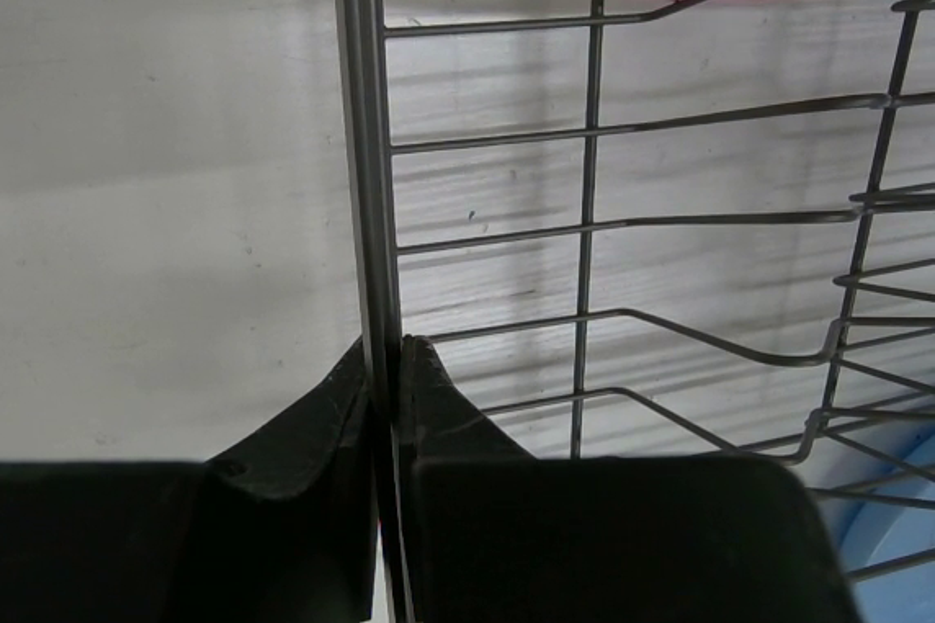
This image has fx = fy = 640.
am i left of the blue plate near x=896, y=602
yes

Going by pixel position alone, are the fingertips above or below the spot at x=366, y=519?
above

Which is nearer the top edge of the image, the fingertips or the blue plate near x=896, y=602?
the fingertips

